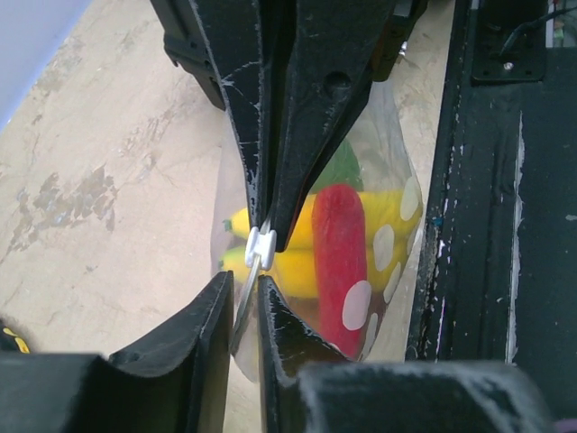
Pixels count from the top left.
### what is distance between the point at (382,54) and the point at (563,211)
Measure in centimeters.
30.9 centimeters.

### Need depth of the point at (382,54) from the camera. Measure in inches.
5.5 inches.

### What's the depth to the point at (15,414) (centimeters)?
2.8 centimeters.

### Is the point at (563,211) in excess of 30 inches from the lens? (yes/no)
No.

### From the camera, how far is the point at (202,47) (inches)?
15.8 inches.

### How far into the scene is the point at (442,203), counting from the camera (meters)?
0.398 meters.

